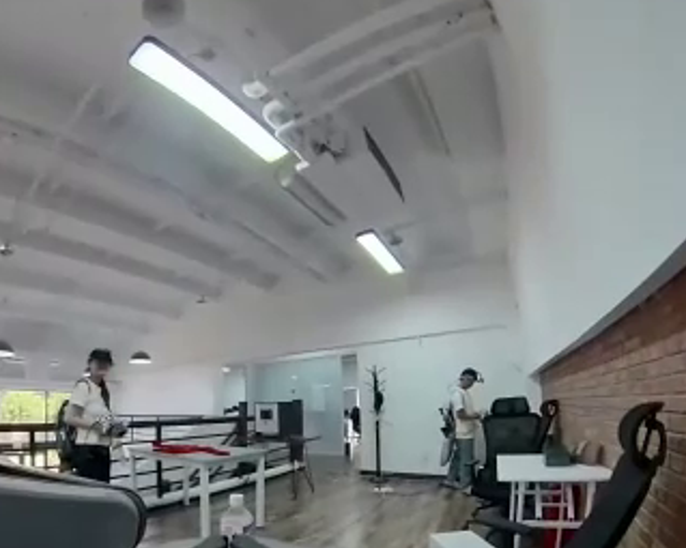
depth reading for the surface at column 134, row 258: 15.5 feet
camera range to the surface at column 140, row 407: 15.1 feet
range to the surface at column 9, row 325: 13.1 feet
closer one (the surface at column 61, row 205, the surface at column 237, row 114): The surface at column 237, row 114
